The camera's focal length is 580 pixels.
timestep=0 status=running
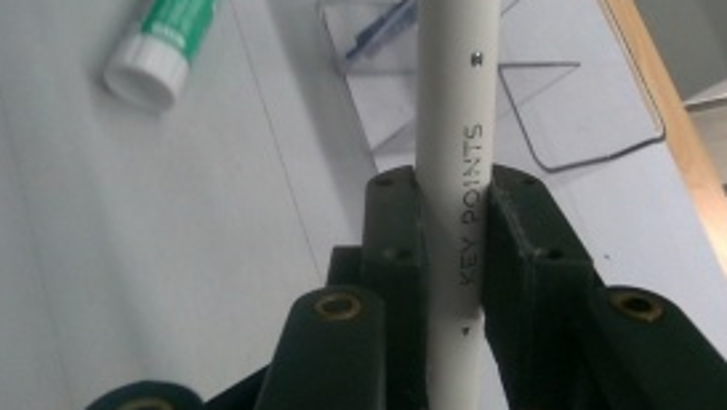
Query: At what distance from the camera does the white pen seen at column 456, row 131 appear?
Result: 89 mm
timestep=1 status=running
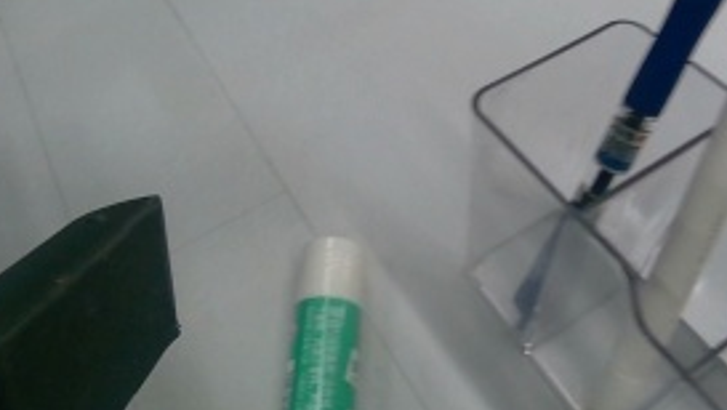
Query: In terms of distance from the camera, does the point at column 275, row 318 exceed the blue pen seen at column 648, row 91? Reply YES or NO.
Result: YES
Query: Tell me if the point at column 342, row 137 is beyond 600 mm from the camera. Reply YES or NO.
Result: NO
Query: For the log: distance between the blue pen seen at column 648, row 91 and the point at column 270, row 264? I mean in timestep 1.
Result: 163 mm
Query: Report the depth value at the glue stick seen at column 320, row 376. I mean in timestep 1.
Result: 198 mm
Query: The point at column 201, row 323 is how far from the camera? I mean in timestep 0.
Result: 202 mm
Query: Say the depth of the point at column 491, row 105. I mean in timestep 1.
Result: 159 mm
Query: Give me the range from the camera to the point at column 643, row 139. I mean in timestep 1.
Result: 165 mm
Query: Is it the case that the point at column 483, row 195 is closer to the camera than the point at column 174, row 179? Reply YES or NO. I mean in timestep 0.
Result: YES
